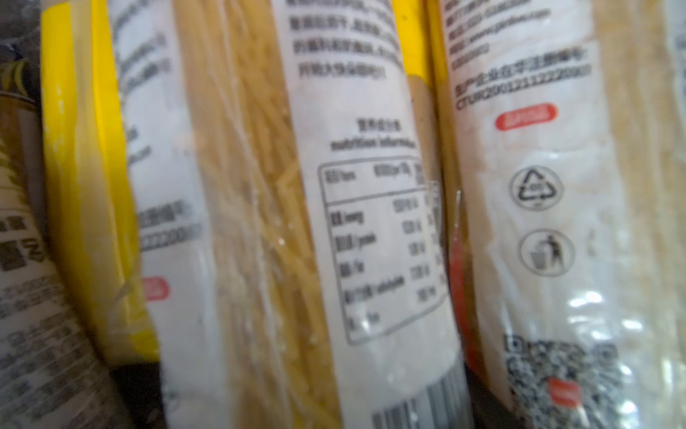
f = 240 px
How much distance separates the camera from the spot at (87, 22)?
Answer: Roughly 80 millimeters
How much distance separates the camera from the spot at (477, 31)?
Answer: Roughly 68 millimeters
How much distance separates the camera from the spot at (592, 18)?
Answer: Roughly 59 millimeters
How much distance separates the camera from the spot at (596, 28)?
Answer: Roughly 59 millimeters
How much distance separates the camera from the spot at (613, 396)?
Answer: Roughly 54 millimeters
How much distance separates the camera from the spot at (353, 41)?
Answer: Roughly 51 millimeters
